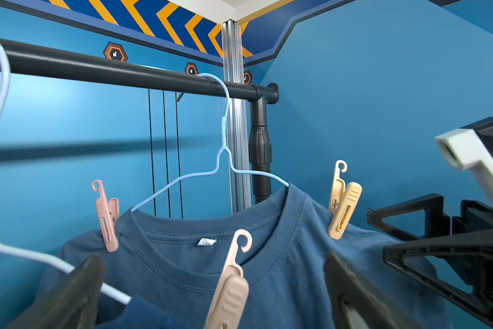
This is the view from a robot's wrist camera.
(1) In the direction the gripper is pointing, how far off is the slim pink clothespin @ (x=107, y=207)?
Solution: 13.3 centimetres.
(2) Is it an upward or downward move in the gripper's image to point at the cream clothespin @ (x=232, y=290)?
Solution: Down.
(3) Straight-line distance, gripper fingertips to the slate-blue t-shirt @ (x=159, y=267)?
Solution: 18.0 centimetres.
(4) How far forward of the tool tip is the cream clothespin @ (x=232, y=290), along the tool axis?
Solution: 1.2 centimetres.
(5) Where does the slim pink clothespin @ (x=107, y=207) sit, left or right, with respect to the gripper?
Solution: Left.
